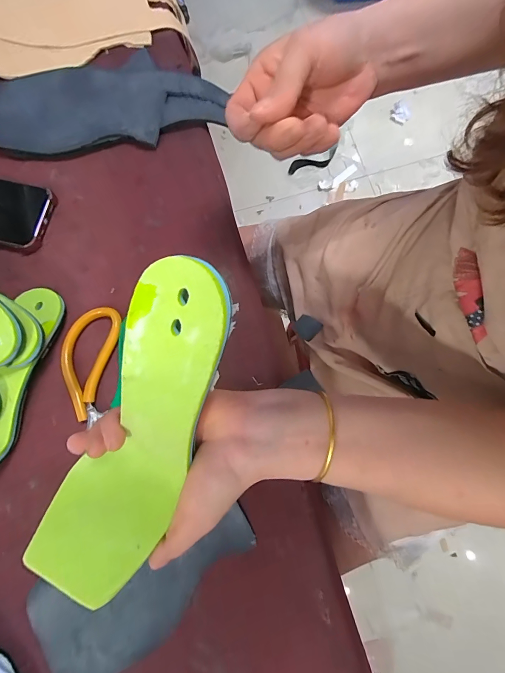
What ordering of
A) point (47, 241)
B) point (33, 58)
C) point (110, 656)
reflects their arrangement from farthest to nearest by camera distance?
point (33, 58)
point (47, 241)
point (110, 656)

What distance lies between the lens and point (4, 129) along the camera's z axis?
376mm

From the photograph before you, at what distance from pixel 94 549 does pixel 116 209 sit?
32.6 cm

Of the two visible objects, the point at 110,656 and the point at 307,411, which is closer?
the point at 307,411

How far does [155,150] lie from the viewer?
379 mm

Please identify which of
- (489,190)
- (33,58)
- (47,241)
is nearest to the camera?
(489,190)

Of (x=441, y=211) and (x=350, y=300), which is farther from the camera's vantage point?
(x=350, y=300)

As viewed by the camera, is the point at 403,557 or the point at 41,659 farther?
the point at 403,557

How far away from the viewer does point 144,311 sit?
0.170 metres

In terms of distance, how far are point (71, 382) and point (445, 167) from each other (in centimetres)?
127.3

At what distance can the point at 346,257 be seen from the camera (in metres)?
0.410

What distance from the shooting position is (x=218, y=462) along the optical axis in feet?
0.636

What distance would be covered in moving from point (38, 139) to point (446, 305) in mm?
468

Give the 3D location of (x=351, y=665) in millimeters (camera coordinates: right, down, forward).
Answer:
(82, 274, 272)

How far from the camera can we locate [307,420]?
0.674ft

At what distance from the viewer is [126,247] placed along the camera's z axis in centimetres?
35.2

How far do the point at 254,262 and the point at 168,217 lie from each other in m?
0.147

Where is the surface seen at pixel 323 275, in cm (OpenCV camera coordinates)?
(9.3, -7.9, 42.4)

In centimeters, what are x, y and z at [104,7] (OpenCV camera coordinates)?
(-18.1, -40.4, 39.9)

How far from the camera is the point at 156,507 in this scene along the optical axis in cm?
21.8

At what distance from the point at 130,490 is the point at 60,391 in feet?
0.496

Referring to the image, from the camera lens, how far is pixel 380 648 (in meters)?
0.852

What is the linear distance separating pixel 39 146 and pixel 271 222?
0.292 meters
